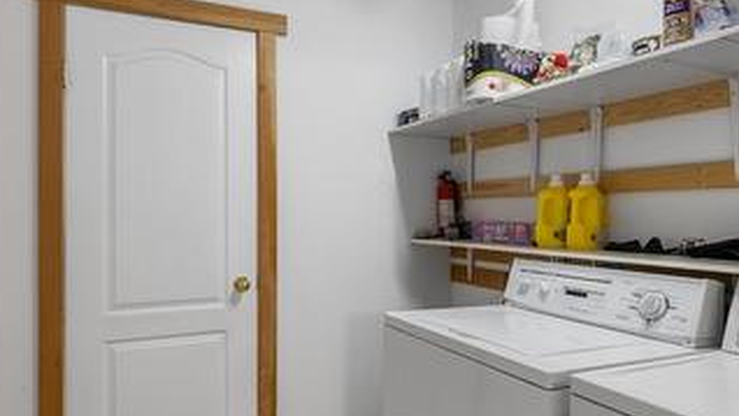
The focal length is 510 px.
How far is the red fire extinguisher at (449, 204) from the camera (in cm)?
259.8
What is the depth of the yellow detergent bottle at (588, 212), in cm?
181.7
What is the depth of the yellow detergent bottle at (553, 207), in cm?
193.6
